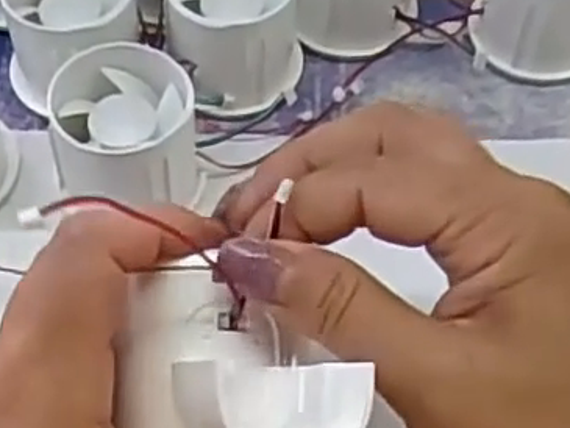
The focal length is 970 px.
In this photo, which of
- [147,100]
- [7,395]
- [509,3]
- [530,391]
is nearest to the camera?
[530,391]

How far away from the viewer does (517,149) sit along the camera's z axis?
0.398 m

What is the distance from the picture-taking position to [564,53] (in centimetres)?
40.4

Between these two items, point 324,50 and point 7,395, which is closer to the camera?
point 7,395

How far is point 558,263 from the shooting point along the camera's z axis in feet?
0.701

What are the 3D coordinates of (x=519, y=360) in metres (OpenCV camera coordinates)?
(0.050, 0.031, 0.211)

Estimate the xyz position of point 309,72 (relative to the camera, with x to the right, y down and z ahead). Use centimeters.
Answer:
(1.0, -6.0, 41.7)

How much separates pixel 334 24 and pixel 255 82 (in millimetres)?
47

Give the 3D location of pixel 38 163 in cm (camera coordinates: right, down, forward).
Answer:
(-9.7, -2.0, 37.9)

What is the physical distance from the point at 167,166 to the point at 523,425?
172 mm

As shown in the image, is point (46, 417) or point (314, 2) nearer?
point (46, 417)

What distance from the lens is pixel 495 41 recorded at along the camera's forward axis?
414 mm

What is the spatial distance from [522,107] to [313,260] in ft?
0.676

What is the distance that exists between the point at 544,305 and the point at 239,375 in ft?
0.265

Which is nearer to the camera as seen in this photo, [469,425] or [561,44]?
[469,425]

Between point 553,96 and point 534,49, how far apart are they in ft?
0.072

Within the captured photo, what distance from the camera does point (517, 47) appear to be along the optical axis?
408 millimetres

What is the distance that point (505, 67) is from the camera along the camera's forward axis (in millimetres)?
417

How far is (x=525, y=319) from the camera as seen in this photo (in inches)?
8.42

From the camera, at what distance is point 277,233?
235 mm

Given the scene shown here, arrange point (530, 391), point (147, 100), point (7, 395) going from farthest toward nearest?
point (147, 100) > point (7, 395) > point (530, 391)

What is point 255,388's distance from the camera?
0.249 meters

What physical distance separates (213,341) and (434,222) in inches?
2.65
